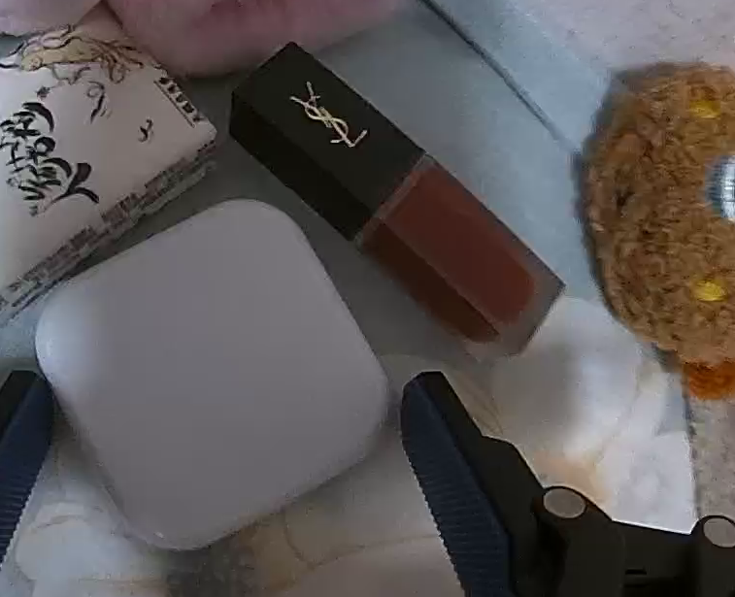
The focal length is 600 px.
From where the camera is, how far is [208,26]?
0.107 metres

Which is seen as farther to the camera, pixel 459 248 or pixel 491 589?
pixel 459 248

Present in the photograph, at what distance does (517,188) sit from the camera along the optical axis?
0.437 feet

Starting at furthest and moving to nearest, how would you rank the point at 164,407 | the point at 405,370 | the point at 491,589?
the point at 405,370, the point at 164,407, the point at 491,589

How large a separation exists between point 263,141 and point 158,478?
0.067m

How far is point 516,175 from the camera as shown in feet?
0.439

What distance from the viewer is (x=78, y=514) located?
100mm

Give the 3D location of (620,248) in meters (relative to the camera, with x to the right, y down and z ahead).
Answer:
(0.061, -0.010, 0.132)

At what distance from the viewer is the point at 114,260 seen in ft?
0.328

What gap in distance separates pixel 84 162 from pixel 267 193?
1.56 inches

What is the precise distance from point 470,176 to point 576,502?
0.248 feet

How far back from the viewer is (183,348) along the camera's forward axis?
0.332 feet

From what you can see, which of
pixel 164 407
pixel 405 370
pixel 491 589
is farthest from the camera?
pixel 405 370

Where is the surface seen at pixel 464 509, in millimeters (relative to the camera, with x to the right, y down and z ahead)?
(16, 33, 89)

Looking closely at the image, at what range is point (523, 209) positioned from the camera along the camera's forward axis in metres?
0.133

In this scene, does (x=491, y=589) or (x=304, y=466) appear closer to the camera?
(x=491, y=589)

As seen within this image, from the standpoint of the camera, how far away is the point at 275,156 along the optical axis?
115mm

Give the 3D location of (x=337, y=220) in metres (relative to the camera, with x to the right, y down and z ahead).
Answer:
(-0.006, -0.015, 0.118)

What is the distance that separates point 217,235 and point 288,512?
55 millimetres

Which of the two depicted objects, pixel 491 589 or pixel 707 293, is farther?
pixel 707 293

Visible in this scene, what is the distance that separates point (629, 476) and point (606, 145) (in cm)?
8.0

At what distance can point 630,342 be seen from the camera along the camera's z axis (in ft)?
0.450
